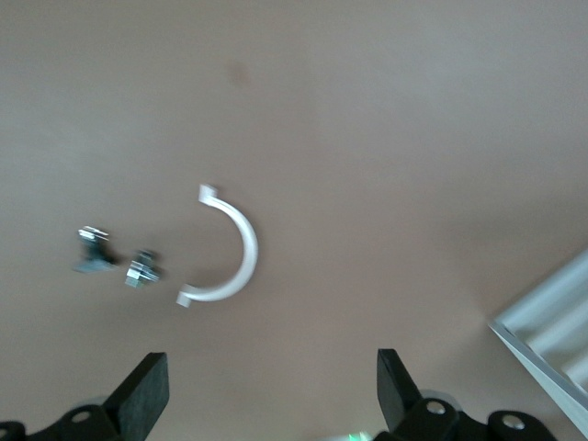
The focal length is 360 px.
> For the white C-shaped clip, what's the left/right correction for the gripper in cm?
15.8 centimeters left
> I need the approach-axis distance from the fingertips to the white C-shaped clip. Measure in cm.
approx. 38.9 centimeters
